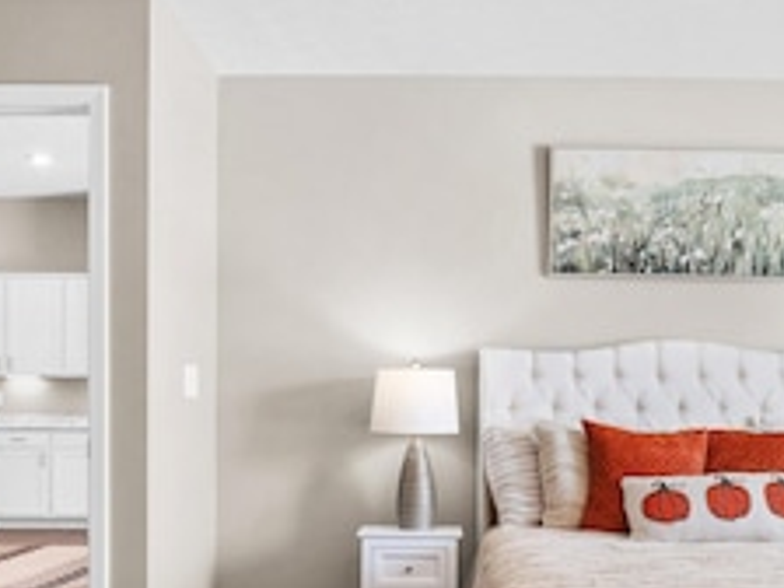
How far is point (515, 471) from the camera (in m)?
4.10
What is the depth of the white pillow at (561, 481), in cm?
397.7
